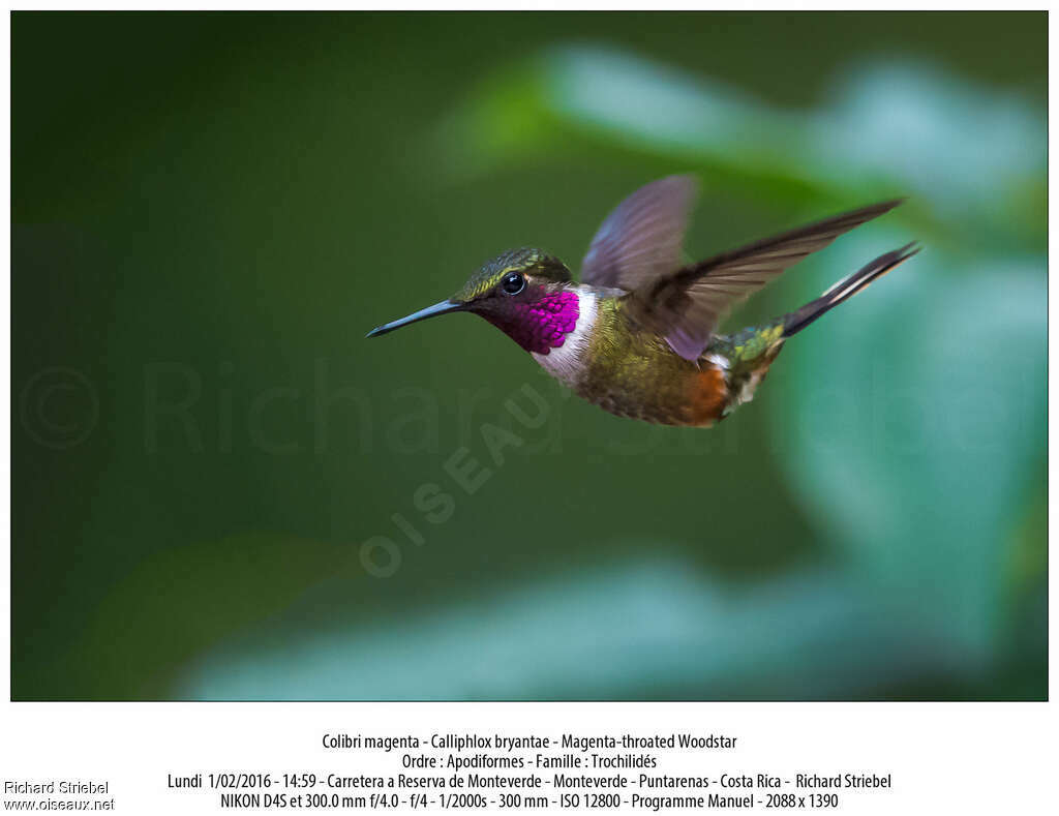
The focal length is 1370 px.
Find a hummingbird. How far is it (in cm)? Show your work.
Position in the image: (656, 307)
Endpoints: (371, 336), (914, 252)
Span in the image = √((914 − 371)² + (336 − 252)²) = 549 px
Physical span ≈ 8.6 cm
Depth = focal length × physical span / span in the image = 1370 × 8.6 / 549 = 21.5 cm
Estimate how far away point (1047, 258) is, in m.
0.26
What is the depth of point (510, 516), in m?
0.26
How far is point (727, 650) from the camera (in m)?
0.27
